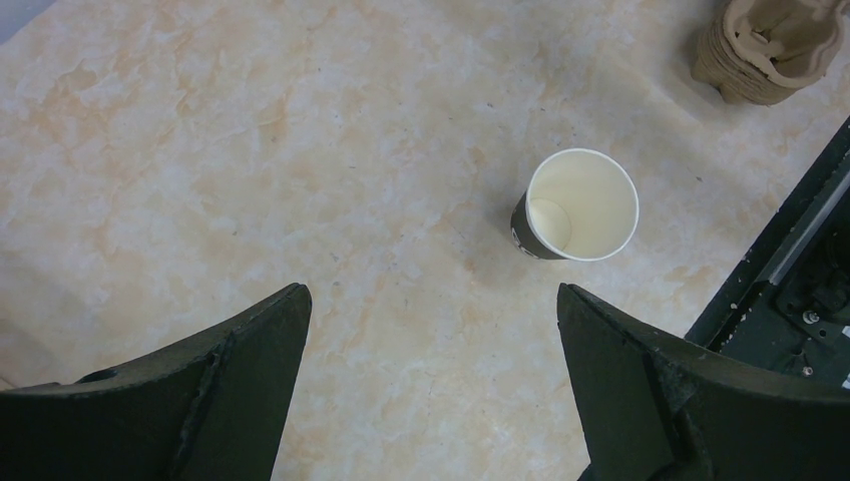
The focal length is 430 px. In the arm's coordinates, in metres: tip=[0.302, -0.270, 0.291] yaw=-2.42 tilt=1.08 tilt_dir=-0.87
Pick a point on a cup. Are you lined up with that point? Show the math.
Cup: at (586, 200)
Going straight down, the gripper lands at: (419, 320)
Error right in the image ≈ 0.151 m
Error up in the image ≈ 0.106 m
Image right, in the arm's axes = (cos(yaw), sin(yaw)) = (cos(-2.42), sin(-2.42)) = (-0.751, -0.661)
Image up, in the arm's axes = (-sin(yaw), cos(yaw)) = (0.661, -0.751)
Move = error right × image right + error up × image up = 0.151 × (-0.751, -0.661) + 0.106 × (0.661, -0.751) = (-0.043, -0.179) m
Target = tip + move = (0.302, -0.270) + (-0.043, -0.179) = (0.259, -0.449) m
Distance to move = √((-0.043)² + (-0.179)²) = 0.184 m
Lined up (within 0.02 m)? 0.184 ≥ 0.02, so no
